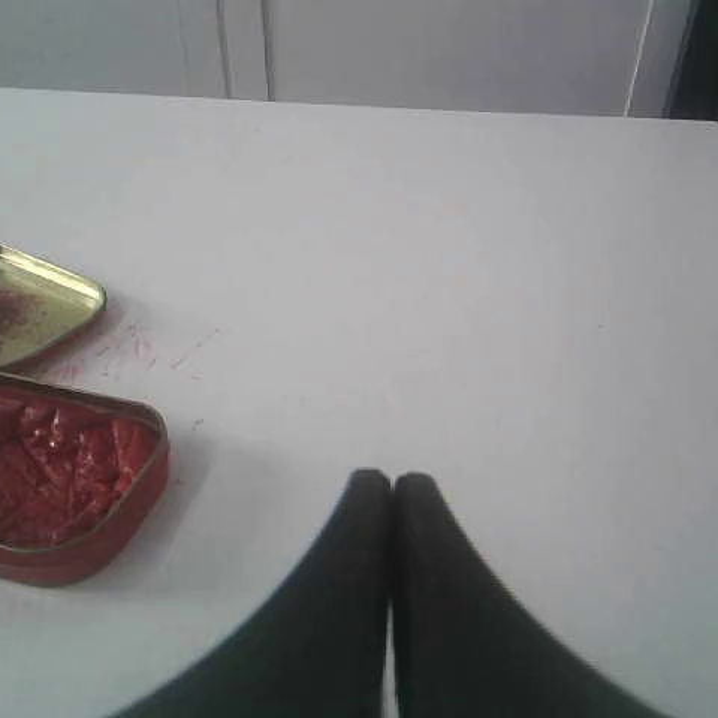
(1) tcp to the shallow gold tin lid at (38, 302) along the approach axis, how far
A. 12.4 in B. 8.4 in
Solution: A. 12.4 in
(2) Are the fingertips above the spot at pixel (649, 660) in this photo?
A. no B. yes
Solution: B. yes
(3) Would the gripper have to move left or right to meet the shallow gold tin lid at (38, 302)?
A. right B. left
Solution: B. left
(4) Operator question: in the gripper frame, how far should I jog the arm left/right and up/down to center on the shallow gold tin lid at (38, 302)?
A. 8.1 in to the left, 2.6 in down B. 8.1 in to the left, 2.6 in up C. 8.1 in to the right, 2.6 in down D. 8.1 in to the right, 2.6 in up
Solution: A. 8.1 in to the left, 2.6 in down
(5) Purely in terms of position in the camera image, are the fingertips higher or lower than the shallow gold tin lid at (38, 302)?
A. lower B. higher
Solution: A. lower
